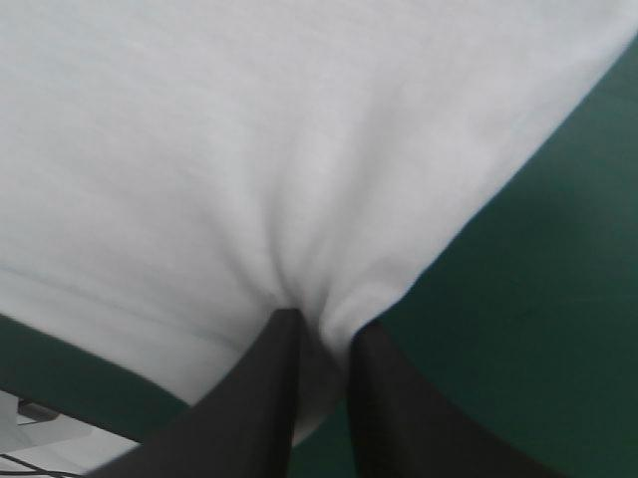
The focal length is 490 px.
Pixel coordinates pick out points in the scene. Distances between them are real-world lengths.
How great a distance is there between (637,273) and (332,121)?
8.6cm

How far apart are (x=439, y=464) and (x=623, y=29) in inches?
3.78

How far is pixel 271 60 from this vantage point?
116 mm

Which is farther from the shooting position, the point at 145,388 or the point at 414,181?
the point at 145,388

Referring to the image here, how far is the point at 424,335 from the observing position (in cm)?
14.1

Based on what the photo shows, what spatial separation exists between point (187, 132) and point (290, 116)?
26 millimetres

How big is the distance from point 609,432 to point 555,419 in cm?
1.6

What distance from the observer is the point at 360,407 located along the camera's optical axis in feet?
0.32

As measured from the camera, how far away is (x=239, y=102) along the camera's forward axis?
4.70 inches

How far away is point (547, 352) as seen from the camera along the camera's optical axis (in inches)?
5.40

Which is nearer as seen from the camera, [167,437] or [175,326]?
[167,437]

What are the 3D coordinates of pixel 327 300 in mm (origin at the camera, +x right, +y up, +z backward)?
(2, -21, -121)

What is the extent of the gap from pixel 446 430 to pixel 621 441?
0.352 feet

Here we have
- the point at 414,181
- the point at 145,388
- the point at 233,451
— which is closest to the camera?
the point at 233,451

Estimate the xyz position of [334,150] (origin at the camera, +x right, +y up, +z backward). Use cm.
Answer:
(0.4, 1.6, -11.8)

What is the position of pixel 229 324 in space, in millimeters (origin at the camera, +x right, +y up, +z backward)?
(-24, -30, -135)

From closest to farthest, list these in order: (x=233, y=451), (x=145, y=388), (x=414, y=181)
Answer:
(x=233, y=451) < (x=414, y=181) < (x=145, y=388)

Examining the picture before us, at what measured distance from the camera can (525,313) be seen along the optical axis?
0.13m

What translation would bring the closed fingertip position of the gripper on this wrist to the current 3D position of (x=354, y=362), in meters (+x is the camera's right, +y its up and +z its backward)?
(0.006, 0.001, 0.020)

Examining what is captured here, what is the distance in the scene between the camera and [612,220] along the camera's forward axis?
0.402ft

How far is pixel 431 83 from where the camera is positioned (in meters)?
0.11

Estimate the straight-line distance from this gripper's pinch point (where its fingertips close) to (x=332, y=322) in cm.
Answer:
0.9

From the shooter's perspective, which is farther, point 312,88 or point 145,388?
point 145,388

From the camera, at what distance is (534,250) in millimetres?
127

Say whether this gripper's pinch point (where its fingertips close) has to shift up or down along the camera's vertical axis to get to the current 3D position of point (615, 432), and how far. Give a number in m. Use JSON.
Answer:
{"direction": "down", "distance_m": 0.031}

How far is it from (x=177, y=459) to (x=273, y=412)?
0.02 meters

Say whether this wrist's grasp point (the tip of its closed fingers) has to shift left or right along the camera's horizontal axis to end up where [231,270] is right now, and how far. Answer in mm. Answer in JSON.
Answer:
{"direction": "left", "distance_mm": 24}
